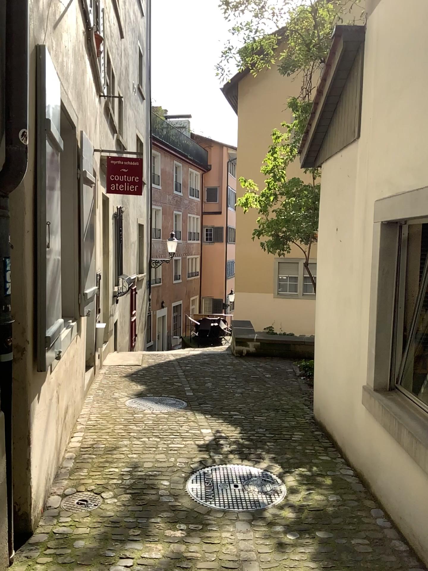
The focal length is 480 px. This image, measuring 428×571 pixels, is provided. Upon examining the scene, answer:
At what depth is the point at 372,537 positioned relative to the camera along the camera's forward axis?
2.69 meters

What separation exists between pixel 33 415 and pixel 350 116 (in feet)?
10.4

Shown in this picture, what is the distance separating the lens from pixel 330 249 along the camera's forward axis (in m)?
4.57

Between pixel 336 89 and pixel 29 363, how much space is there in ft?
11.3

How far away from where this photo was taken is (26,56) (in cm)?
225

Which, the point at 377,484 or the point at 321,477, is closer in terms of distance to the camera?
the point at 377,484

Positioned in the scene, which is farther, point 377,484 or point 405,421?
point 377,484

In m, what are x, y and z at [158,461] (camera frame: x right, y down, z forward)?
(-0.44, 1.39, 3.71)

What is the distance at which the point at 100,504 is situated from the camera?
3008 mm

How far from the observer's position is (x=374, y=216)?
3.19 meters

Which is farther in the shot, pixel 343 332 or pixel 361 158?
pixel 343 332

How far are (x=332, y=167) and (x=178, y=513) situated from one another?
10.7ft

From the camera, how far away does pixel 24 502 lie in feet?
8.27

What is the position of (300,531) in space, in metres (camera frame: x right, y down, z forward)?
(0.50, 1.44, 2.77)

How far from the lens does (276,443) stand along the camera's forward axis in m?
4.21

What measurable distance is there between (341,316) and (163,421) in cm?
203

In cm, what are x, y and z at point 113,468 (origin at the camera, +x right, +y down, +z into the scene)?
(-76, 138, 356)

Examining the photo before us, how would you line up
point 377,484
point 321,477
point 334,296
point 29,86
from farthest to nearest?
point 334,296 > point 321,477 > point 377,484 > point 29,86

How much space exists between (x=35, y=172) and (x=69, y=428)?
2528 millimetres

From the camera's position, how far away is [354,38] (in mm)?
3746

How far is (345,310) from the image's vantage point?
3930 mm

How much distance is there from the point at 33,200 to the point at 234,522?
219 centimetres

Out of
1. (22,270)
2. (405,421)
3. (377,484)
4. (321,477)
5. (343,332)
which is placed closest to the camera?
(22,270)
